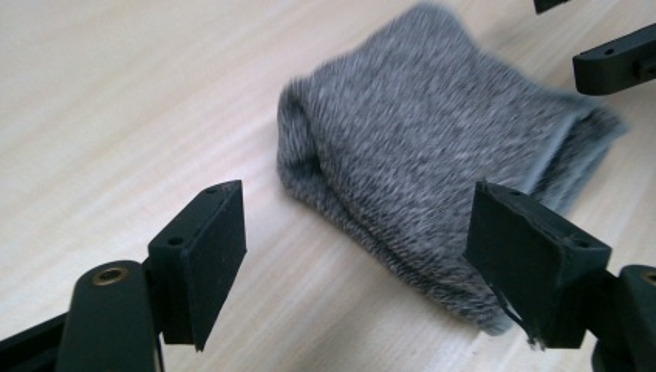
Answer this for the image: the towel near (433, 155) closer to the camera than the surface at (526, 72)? yes
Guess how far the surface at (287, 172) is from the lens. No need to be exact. around 17 cm
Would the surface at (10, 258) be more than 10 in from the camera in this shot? no
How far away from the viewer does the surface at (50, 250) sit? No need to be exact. around 15 cm
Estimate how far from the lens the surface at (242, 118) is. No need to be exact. around 19 cm
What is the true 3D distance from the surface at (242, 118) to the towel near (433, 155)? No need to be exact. around 11 cm
